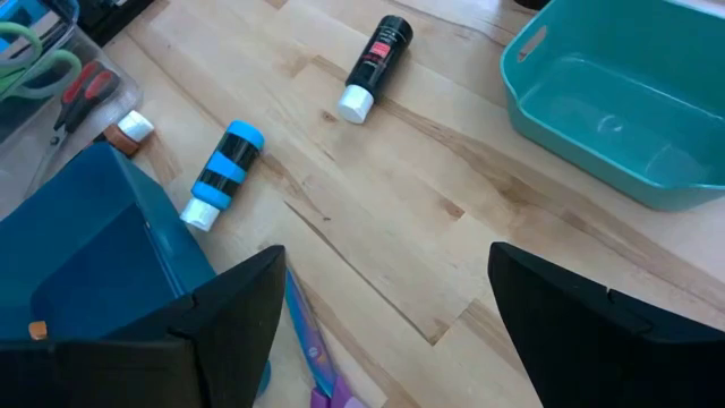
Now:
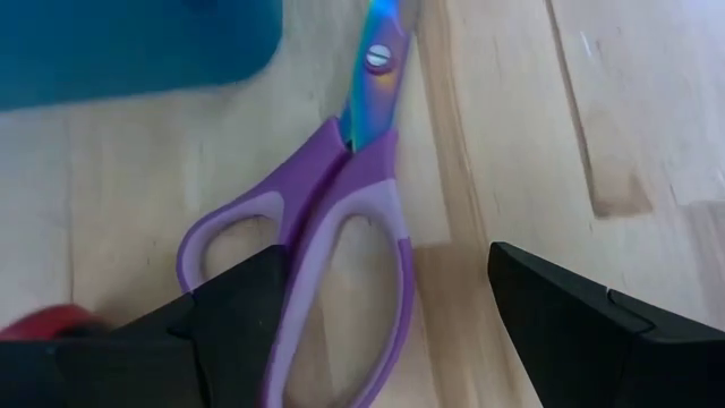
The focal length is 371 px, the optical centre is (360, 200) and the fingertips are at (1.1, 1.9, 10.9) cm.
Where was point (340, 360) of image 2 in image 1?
out of view
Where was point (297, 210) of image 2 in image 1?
out of view
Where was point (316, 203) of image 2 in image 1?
out of view
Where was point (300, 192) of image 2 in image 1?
out of view
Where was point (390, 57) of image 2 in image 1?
[317, 349]
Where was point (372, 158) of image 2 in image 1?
[338, 391]
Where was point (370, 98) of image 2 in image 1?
[321, 371]
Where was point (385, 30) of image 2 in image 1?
[310, 337]
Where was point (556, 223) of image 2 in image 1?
[421, 359]
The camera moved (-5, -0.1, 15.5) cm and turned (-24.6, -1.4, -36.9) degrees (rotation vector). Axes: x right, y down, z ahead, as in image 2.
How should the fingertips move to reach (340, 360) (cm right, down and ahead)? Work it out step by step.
Match in image 1: out of view, so can't triangulate
Estimated depth: about 11.3 cm
Right of the camera = (x - centre x) * depth / focal length = (340 - 360) * 11.3 / 371 = -0.6 cm
Down from the camera = (y - centre y) * depth / focal length = (360 - 200) * 11.3 / 371 = 4.9 cm
Offset = (right, down, depth) - fingertips = (-0.6, 4.9, 11.3) - (1.1, 1.9, 10.9) = (-1.7, 3.0, 0.4) cm
Is that point where the fingertips would close? no
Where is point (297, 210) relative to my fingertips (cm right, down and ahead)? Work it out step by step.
Match in image 1: out of view, so can't triangulate
Estimated depth: about 10.9 cm
Right of the camera = (x - centre x) * depth / focal length = (297 - 360) * 10.9 / 371 = -1.9 cm
Down from the camera = (y - centre y) * depth / focal length = (210 - 200) * 10.9 / 371 = 0.3 cm
Offset = (right, down, depth) - fingertips = (-1.9, 0.3, 10.9) - (1.1, 1.9, 10.9) = (-3.0, -1.6, 0.0) cm
Is that point where the fingertips would close? maybe
